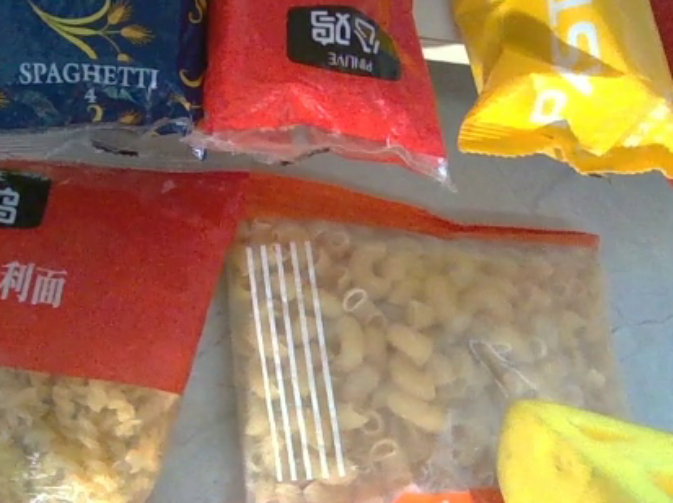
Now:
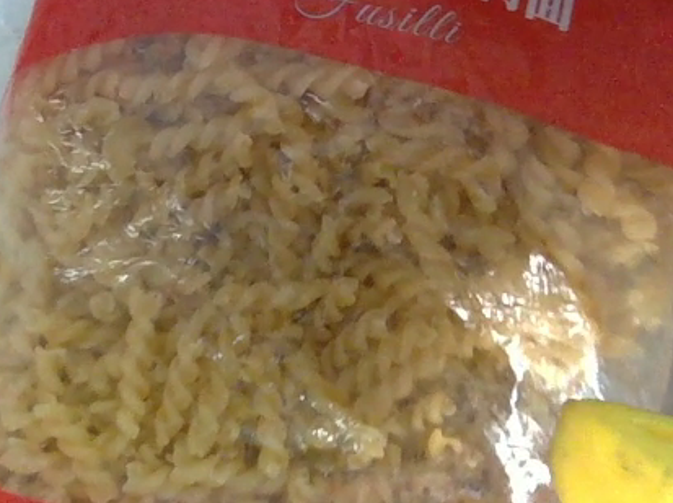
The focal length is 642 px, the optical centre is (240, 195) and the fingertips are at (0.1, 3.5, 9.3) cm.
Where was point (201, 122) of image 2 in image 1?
out of view
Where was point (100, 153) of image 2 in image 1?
out of view
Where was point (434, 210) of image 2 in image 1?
[1, 428]
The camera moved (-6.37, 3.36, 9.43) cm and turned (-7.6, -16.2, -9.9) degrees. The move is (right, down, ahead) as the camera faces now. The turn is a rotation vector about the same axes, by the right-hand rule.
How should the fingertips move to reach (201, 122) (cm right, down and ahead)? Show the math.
Match in image 1: out of view, so can't triangulate
Depth ≈ 13.3 cm
Right of the camera = (x − centre x) × depth / focal length = (201 − 240) × 13.3 / 642 = -0.8 cm
Down from the camera = (y − centre y) × depth / focal length = (122 − 195) × 13.3 / 642 = -1.5 cm
From the fingertips = (right, down, depth) − fingertips = (-0.8, -1.5, 13.3) − (0.1, 3.5, 9.3) = (-0.9, -5.0, 4.0) cm
Between the fingers? no
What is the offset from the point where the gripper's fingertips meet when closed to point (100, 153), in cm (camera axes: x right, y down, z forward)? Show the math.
Match in image 1: out of view, so can't triangulate
Depth ≈ 13.8 cm
Right of the camera = (x − centre x) × depth / focal length = (100 − 240) × 13.8 / 642 = -3.0 cm
Down from the camera = (y − centre y) × depth / focal length = (153 − 195) × 13.8 / 642 = -0.9 cm
From the fingertips = (right, down, depth) − fingertips = (-3.0, -0.9, 13.8) − (0.1, 3.5, 9.3) = (-3.1, -4.4, 4.5) cm
Between the fingers? no
